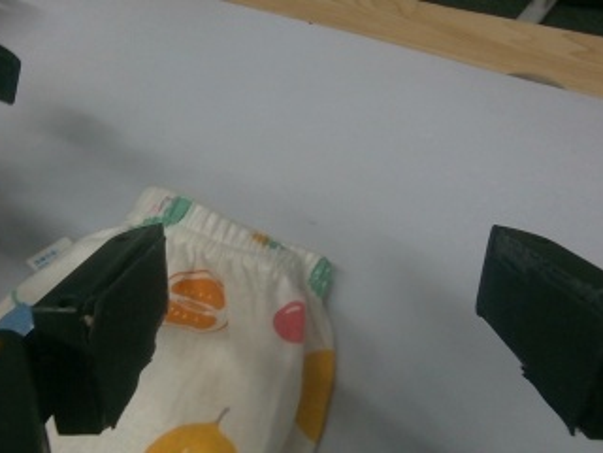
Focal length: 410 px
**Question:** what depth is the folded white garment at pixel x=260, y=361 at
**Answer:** about 13.5 cm

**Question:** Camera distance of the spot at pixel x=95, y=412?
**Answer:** about 6.4 cm

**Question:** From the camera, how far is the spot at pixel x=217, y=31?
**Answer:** about 30.4 cm

